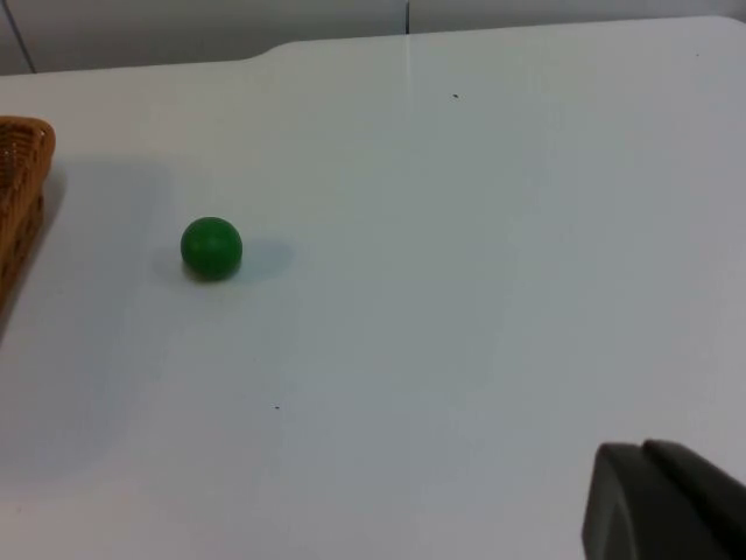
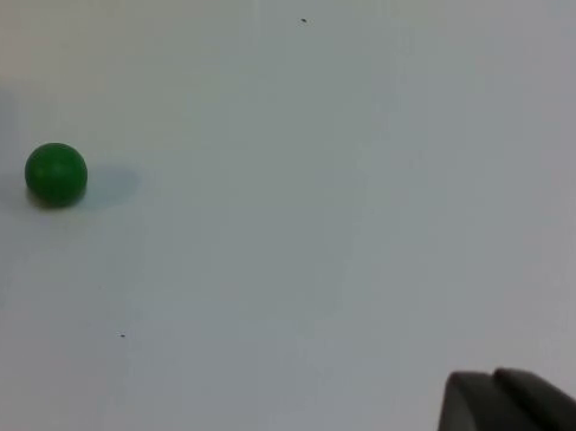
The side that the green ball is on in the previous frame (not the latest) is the left.
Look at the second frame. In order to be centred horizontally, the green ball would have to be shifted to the right.
